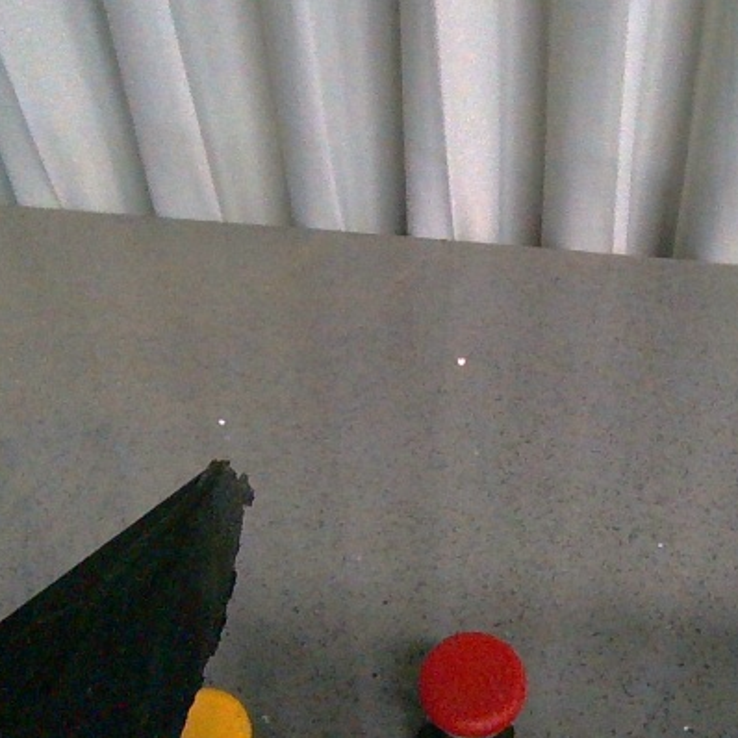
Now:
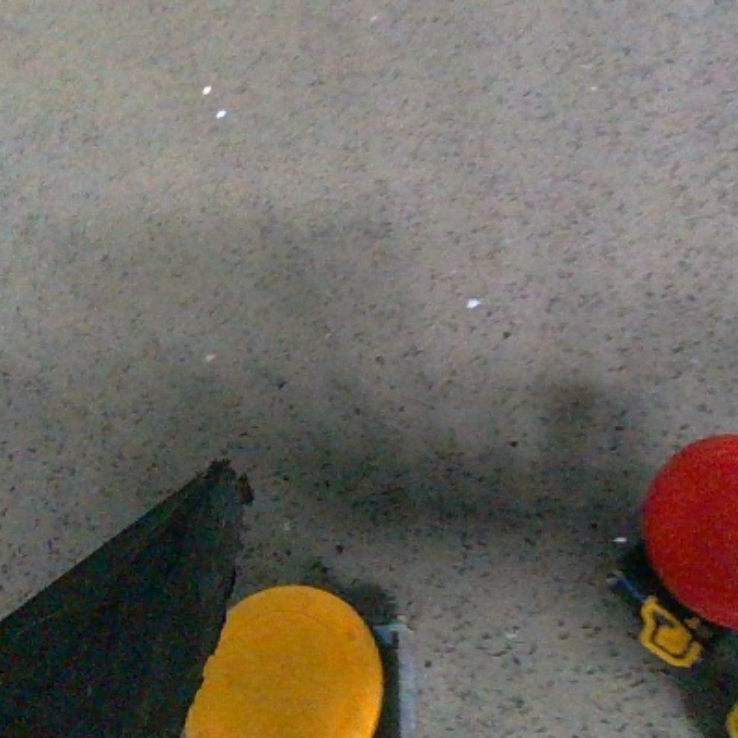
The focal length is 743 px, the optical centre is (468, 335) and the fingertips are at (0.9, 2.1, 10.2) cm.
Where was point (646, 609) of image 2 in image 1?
out of view
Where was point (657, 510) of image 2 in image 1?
[427, 675]
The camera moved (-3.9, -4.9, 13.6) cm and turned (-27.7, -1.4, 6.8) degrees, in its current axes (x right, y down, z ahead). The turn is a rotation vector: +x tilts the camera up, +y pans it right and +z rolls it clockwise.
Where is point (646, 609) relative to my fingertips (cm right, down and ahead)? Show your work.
Same point in image 1: out of view, so can't triangulate
Depth ≈ 17.3 cm
Right of the camera = (x - centre x) · depth / focal length = (646 - 468) · 17.3 / 743 = 4.1 cm
Down from the camera = (y - centre y) · depth / focal length = (609 - 335) · 17.3 / 743 = 6.4 cm
From the fingertips = (right, down, depth) - fingertips = (4.1, 6.4, 17.3) - (0.9, 2.1, 10.2) = (3.2, 4.3, 7.1) cm
Is that point where the fingertips would close? no
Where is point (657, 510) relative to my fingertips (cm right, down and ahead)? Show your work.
Same point in image 1: (427, 675)
Lens distortion: small
Without the rotation = (427, 675) rotated by (27.7, 1.4, -6.8) degrees = (465, 296)
Parallax in y = 296 - 510 = -214 px
Pixels from centre = 296 - 335 = -39 px
Depth = (focal length · move down - pixels from centre · move ahead) / parallax = (743 · (-4.9) - (-39) · 13.6) / (-214) = (-3640.7 - (-530.4)) / (-214) = -3110.3 / (-214) = 14.5 cm
Right of the camera = (x - centre x) · depth / focal length = (657 - 468) · 14.5 / 743 = 3.7 cm
Down from the camera = (y - centre y) · depth / focal length = (510 - 335) · 14.5 / 743 = 3.4 cm
From the fingertips = (right, down, depth) - fingertips = (3.7, 3.4, 14.5) - (0.9, 2.1, 10.2) = (2.8, 1.3, 4.3) cm
Is that point where the fingertips would close? no
